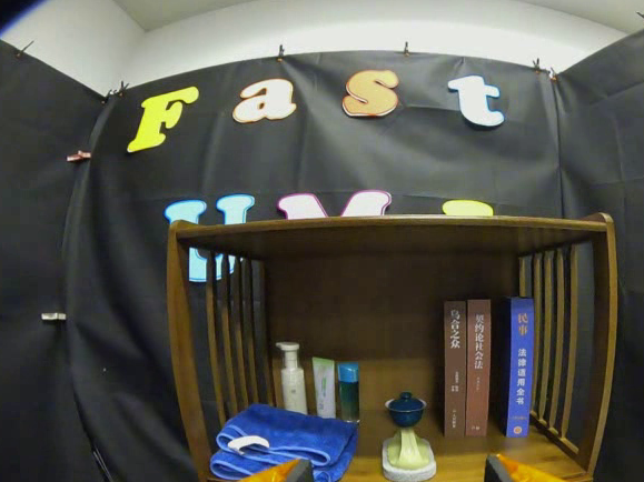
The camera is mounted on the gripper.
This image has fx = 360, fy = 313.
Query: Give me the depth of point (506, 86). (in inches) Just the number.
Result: 46.7
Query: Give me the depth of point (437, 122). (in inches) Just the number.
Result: 45.9
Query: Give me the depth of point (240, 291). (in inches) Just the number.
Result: 24.7
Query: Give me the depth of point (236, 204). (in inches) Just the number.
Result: 46.1
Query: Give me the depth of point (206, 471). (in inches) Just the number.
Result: 15.0
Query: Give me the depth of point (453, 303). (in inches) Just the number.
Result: 21.2
